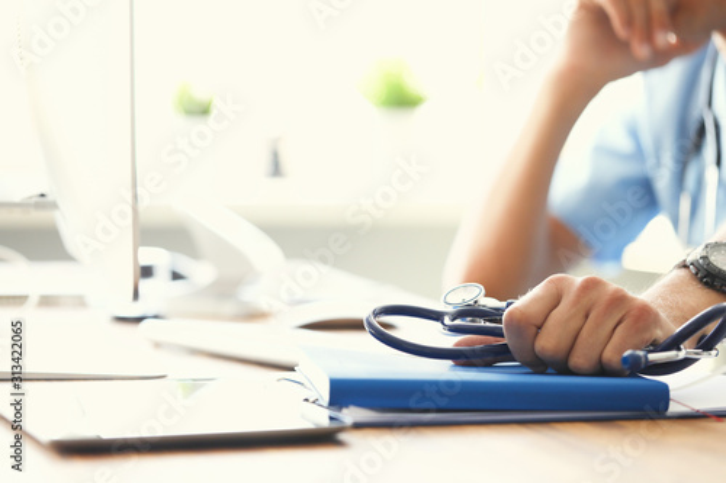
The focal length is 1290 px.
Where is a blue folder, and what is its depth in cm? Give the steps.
Location: (466, 386)
Edges: (298, 369), (667, 398)
Size in the image = √((667 - 298)² + (398 - 369)²) = 370 px
True size ≈ 25.1 cm
Distance = focal length × true size / size in the image = 1290 × 25.1 / 370 = 87.5 cm
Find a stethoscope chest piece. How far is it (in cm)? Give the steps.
Location: (463, 295)
Edges: (442, 300), (485, 292)
Size in the image = √((485 - 442)² + (300 - 292)²) = 44 px
True size ≈ 3.5 cm
Distance = focal length × true size / size in the image = 1290 × 3.5 / 44 = 102.6 cm
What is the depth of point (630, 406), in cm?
88.1
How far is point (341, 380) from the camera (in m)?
0.846
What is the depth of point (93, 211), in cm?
122.9
